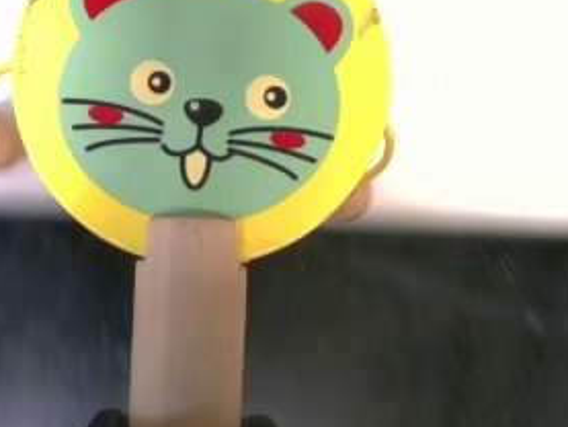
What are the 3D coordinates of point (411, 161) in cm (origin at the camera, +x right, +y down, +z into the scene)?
(3.1, -1.3, 17.2)

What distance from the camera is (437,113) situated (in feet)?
0.570

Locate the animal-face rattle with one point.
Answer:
(204, 103)

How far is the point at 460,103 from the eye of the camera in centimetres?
17.5

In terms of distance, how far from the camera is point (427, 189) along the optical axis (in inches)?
6.82

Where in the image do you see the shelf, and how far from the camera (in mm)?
(556, 29), 183 mm

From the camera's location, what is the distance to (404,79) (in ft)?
0.566

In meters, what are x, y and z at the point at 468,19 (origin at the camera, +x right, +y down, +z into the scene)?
(0.046, -0.049, 0.178)

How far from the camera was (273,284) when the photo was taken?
0.561ft

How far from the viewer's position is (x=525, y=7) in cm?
18.2

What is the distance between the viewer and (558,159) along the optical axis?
18.0cm

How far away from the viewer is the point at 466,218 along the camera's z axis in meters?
0.178
